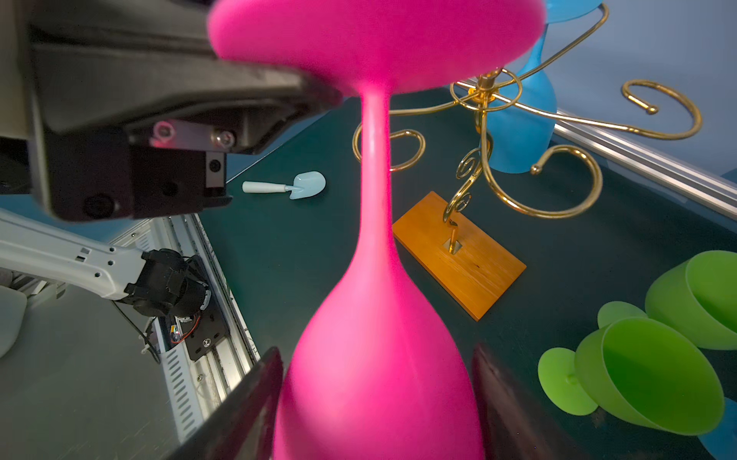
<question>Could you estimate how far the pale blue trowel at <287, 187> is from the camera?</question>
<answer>62.4 cm</answer>
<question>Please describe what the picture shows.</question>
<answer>A robotic gripper holds a bright pink stemmed cup upside down above a dark green surface, near a curled golden rack on a wooden base, green cups and a small trowel, with another robotic arm at the left.</answer>
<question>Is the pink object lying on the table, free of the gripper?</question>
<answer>No, the gripper is holding it.</answer>
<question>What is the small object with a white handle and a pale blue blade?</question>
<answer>A small trowel.</answer>
